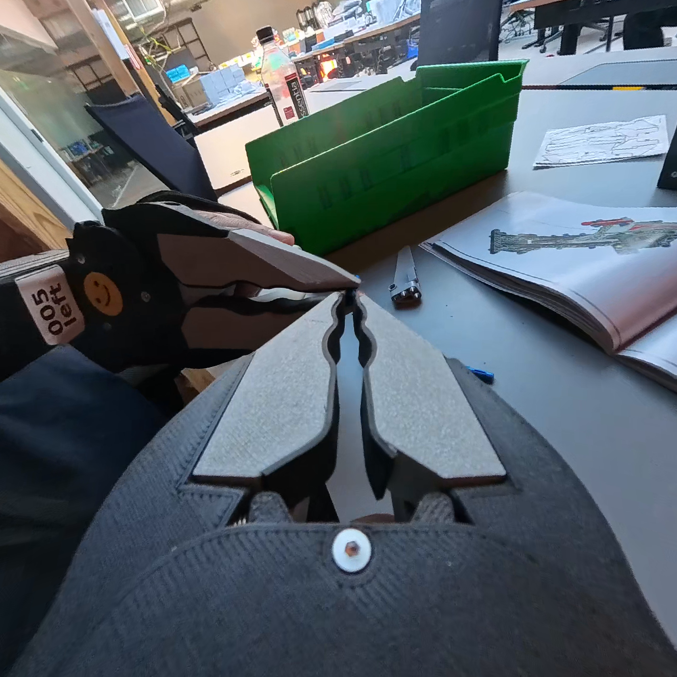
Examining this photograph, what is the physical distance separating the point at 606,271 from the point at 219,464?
239 millimetres

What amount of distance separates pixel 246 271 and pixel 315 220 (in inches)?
8.06

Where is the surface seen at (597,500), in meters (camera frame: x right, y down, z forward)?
(0.116, 0.071, 0.144)

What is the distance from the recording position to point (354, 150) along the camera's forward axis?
0.984 feet

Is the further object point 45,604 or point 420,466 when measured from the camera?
point 45,604

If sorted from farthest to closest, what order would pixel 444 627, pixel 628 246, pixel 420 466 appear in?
pixel 628 246
pixel 420 466
pixel 444 627

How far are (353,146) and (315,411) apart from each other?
0.969 ft

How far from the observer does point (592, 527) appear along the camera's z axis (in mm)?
56

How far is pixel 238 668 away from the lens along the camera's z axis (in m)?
0.041

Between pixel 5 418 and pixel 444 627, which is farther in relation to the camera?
pixel 5 418

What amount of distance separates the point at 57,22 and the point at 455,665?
740.9 centimetres

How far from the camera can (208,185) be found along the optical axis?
4.083 feet

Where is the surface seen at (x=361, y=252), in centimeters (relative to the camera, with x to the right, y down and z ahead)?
(2.7, -9.6, 35.2)

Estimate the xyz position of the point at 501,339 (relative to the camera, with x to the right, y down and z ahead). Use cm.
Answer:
(11.2, -0.1, 21.7)

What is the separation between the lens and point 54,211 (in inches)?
145.00

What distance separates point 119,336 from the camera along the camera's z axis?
0.195 meters

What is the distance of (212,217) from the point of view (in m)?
0.169

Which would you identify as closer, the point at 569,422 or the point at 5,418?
the point at 569,422

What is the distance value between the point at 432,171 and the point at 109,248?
0.312m

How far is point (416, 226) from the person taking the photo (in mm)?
354

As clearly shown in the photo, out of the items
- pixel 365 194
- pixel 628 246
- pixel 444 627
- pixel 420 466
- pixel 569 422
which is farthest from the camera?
pixel 365 194

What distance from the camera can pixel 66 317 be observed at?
0.180 m

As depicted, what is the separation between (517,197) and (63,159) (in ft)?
19.593
